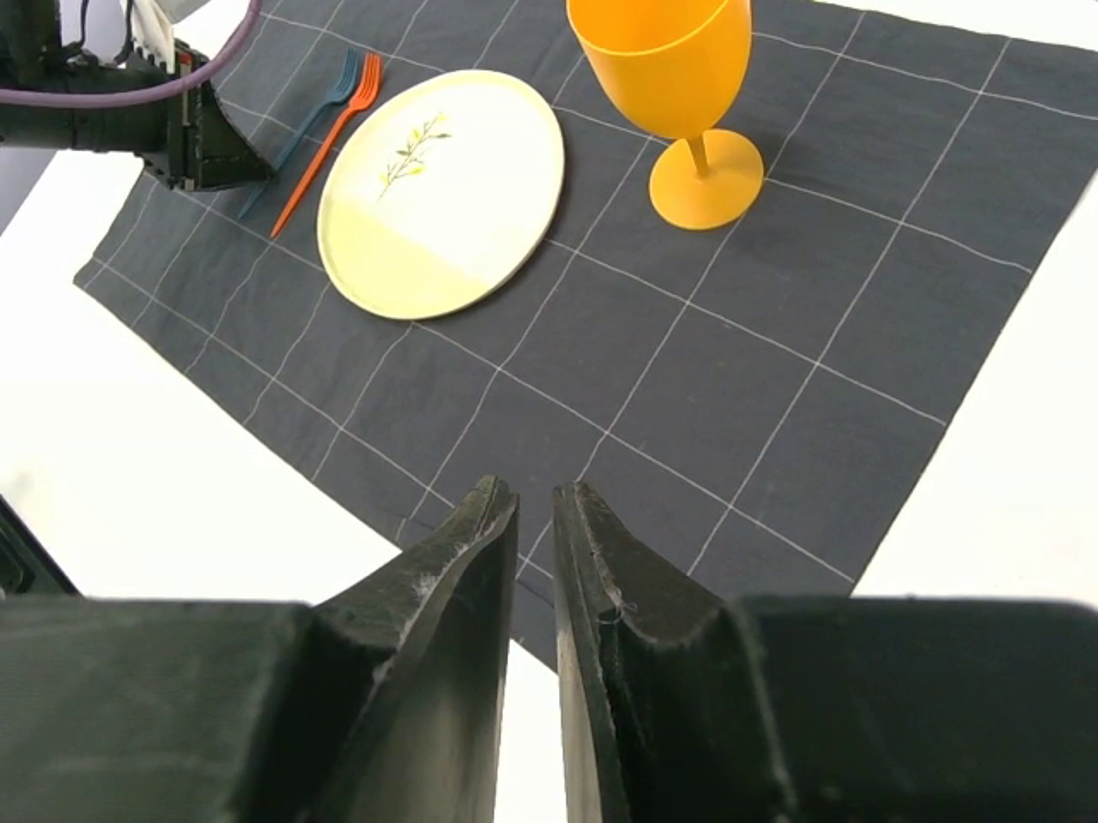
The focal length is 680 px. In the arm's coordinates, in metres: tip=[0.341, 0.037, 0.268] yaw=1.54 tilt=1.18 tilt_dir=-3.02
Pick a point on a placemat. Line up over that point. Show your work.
Placemat: pixel (752, 381)
Where the gripper would land: (699, 558)
Error right in the picture: about 0.038 m
Error up in the picture: about 0.102 m
Picture right, in the arm's axes = (cos(yaw), sin(yaw)) = (cos(1.54), sin(1.54)) = (0.031, 1.000)
Picture up, in the arm's axes = (-sin(yaw), cos(yaw)) = (-1.000, 0.031)
Move = error right * picture right + error up * picture up = 0.038 * (0.031, 1.000) + 0.102 * (-1.000, 0.031) = (-0.101, 0.041) m
New position = tip + move = (0.341, 0.037) + (-0.101, 0.041) = (0.240, 0.078) m
Length of the move = sqrt((-0.101)^2 + 0.041^2) = 0.109 m
Lined up already (within 0.02 m)? 0.109 >= 0.02, so no
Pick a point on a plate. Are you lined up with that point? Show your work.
Plate: pixel (440, 198)
Where the gripper would land: (699, 558)
Error right in the picture: about -0.177 m
Error up in the picture: about 0.272 m
Picture right, in the arm's axes = (cos(yaw), sin(yaw)) = (cos(1.54), sin(1.54)) = (0.031, 1.000)
Picture up, in the arm's axes = (-sin(yaw), cos(yaw)) = (-1.000, 0.031)
Move = error right * picture right + error up * picture up = -0.177 * (0.031, 1.000) + 0.272 * (-1.000, 0.031) = (-0.277, -0.169) m
New position = tip + move = (0.341, 0.037) + (-0.277, -0.169) = (0.064, -0.132) m
Length of the move = sqrt((-0.277)^2 + (-0.169)^2) = 0.324 m
Lined up (within 0.02 m)? 0.324 >= 0.02, so no
